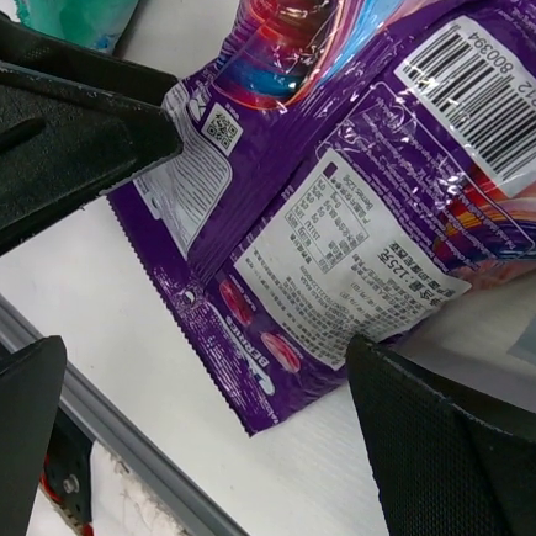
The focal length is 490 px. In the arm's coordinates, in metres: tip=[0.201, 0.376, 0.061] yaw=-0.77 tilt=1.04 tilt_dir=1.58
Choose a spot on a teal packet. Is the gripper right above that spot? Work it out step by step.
Teal packet: pixel (86, 12)
Going straight down, the gripper lands at: (264, 323)
Gap right in the picture: about -0.106 m
Gap up in the picture: about 0.121 m
Picture right, in the arm's axes = (cos(yaw), sin(yaw)) = (cos(-0.77), sin(-0.77)) = (0.718, -0.696)
Picture up, in the arm's axes = (-sin(yaw), cos(yaw)) = (0.696, 0.718)
Move = gap right * picture right + gap up * picture up = -0.106 * (0.718, -0.696) + 0.121 * (0.696, 0.718) = (0.008, 0.161) m
Target = tip + move = (0.201, 0.376) + (0.008, 0.161) = (0.209, 0.537) m
Distance to move = sqrt(0.008^2 + 0.161^2) = 0.161 m
Lined up (within 0.02 m)? 0.161 >= 0.02, so no
